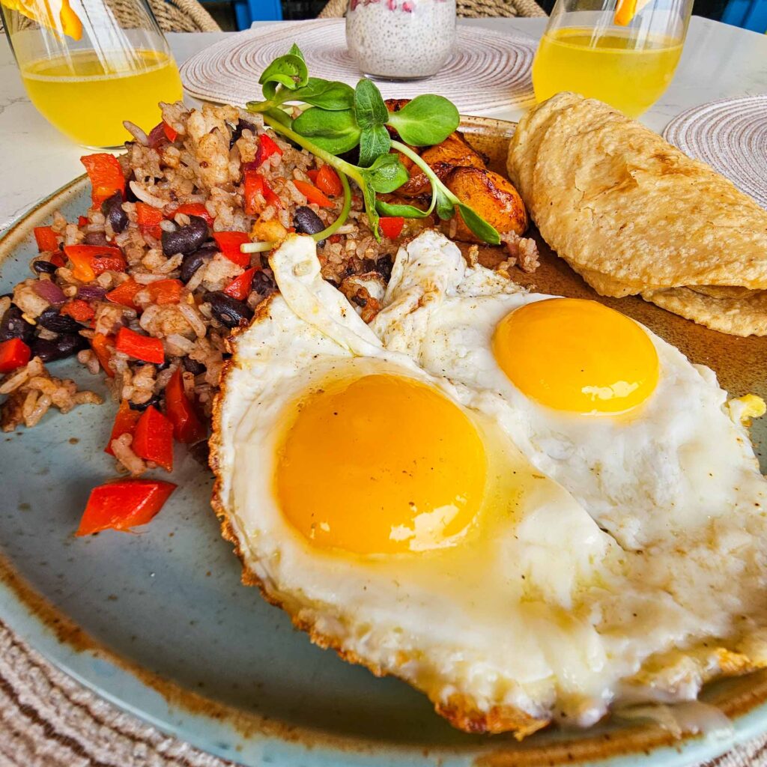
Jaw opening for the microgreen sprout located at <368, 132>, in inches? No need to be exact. ~2 inches
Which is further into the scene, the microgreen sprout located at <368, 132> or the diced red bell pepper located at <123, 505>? the microgreen sprout
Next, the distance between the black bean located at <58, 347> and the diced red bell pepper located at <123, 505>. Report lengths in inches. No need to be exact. ~2 inches
